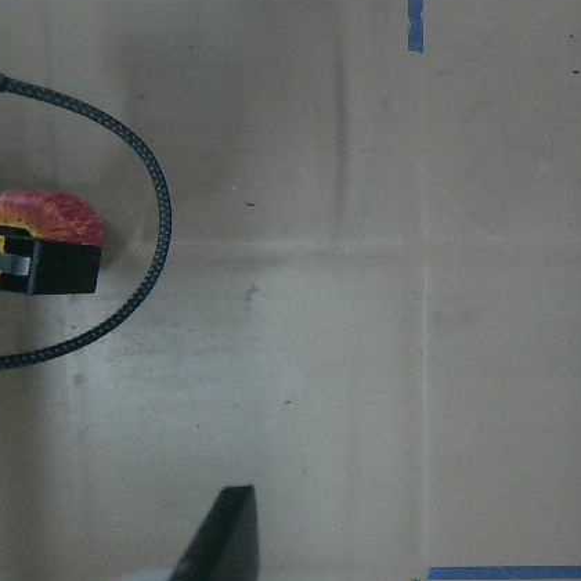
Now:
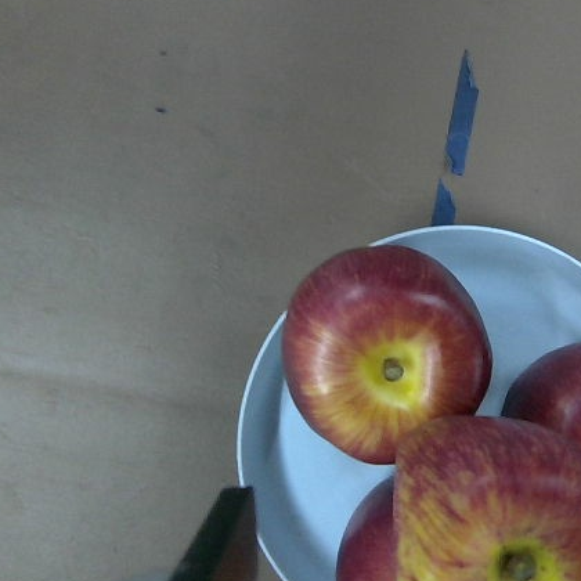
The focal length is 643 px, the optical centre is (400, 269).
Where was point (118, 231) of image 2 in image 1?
[562, 153]
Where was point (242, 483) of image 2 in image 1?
out of view
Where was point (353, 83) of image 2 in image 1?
out of view
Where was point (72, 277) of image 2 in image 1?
[539, 187]
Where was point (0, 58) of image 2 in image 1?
[474, 62]
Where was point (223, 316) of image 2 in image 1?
out of view
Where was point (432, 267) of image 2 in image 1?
out of view
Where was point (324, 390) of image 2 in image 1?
out of view
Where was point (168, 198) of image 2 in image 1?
out of view
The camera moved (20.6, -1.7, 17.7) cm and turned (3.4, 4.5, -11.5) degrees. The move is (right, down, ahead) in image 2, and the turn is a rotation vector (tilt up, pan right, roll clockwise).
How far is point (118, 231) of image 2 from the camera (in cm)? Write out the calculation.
Match in image 1: (562, 153)
Lens distortion: small
Without the rotation = (562, 153) rotated by (-3.4, -4.5, 11.5) degrees = (524, 222)
Parallax in x = 524 - 118 = 406 px
Pixels from centre = 524 - 400 = 124 px
Depth = (focal length · move right - pixels from centre · move ahead) / parallax = (643 · 20.6 - 124 · 17.7) / 406 = (13245.8 - 2194.8) / 406 = 11051 / 406 = 27.2 cm
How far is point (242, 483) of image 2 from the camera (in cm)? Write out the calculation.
Match in image 1: out of view, so can't triangulate
Depth ≈ 25.7 cm
